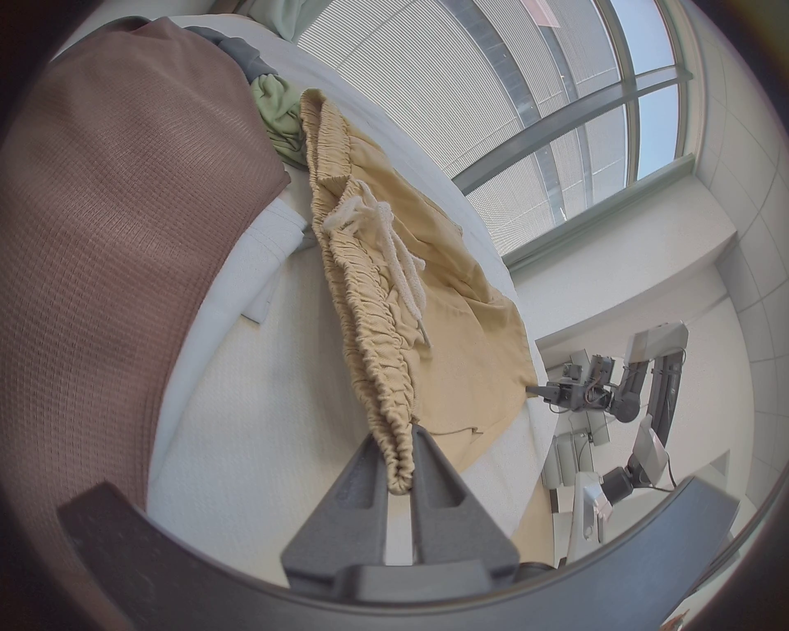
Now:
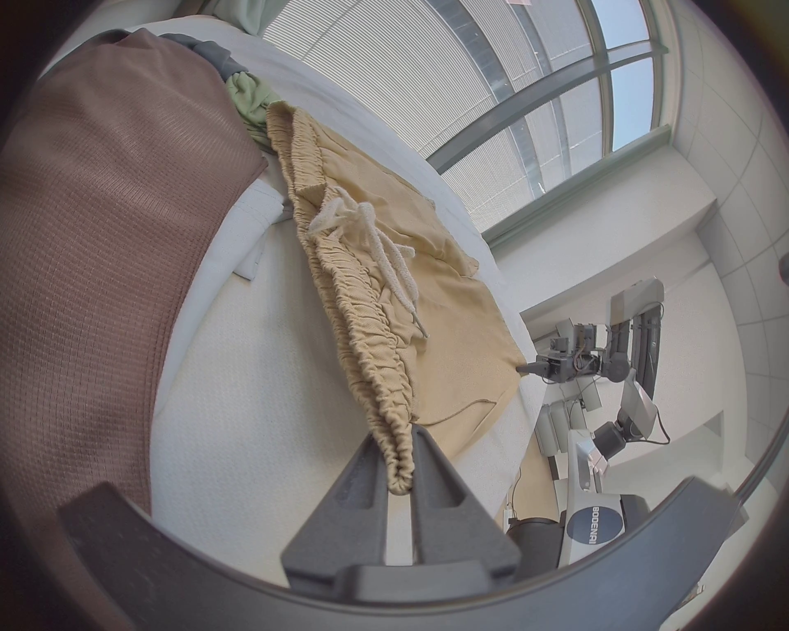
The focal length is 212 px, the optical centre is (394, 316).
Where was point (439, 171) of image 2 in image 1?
[463, 191]
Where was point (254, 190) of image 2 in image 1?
[271, 213]
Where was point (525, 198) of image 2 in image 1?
[547, 223]
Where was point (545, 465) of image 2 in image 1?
[546, 498]
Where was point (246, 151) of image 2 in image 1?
[266, 165]
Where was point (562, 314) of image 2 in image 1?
[577, 344]
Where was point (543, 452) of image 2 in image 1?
[545, 484]
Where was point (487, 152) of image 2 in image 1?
[511, 175]
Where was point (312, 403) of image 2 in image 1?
[323, 468]
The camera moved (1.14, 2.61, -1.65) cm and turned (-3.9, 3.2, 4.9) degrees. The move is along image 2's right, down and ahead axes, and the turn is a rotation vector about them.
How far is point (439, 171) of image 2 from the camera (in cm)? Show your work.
In image 1: (463, 191)
Lens distortion: too large to triangulate
Depth by eye ≈ 129.2 cm
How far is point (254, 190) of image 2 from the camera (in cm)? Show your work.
In image 1: (271, 213)
Lens distortion: too large to triangulate
Depth by eye ≈ 12.5 cm
